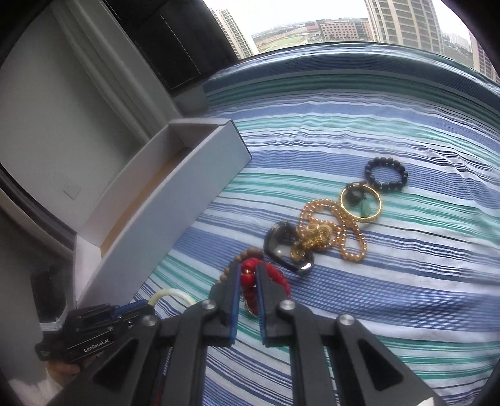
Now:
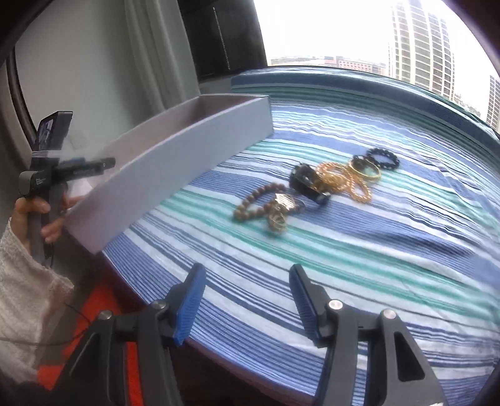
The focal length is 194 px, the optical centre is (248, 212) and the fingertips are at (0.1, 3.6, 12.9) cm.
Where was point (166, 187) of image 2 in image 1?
[154, 255]
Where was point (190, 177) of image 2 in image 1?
[173, 238]
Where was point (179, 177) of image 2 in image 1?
[163, 241]
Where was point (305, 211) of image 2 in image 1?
[283, 284]
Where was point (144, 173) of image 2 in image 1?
[132, 246]
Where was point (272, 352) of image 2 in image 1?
out of view
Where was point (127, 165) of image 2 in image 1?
[115, 243]
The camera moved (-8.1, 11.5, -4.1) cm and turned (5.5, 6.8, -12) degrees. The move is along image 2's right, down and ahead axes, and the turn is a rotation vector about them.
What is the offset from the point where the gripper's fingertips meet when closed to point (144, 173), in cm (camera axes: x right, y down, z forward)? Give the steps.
In image 1: (132, 246)
Lens distortion: too large to triangulate
Depth by eye: about 28.7 cm
Right of the camera: about -17.5 cm
Down from the camera: about -6.6 cm
From the fingertips = (right, down, depth) - fingertips = (-17.5, -6.6, 28.7) - (0.1, 3.6, 12.9) = (-17.6, -10.2, 15.8) cm
Is that point where the fingertips would close? no
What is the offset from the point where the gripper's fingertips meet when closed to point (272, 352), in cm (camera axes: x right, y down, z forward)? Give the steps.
In image 1: out of view, so can't triangulate
Depth by eye: about 14.3 cm
Right of the camera: about 2.2 cm
Down from the camera: about 12.9 cm
From the fingertips = (right, down, depth) - fingertips = (2.2, 12.9, 14.3) - (0.1, 3.6, 12.9) = (2.1, 9.3, 1.4) cm
Is that point where the fingertips would close? no
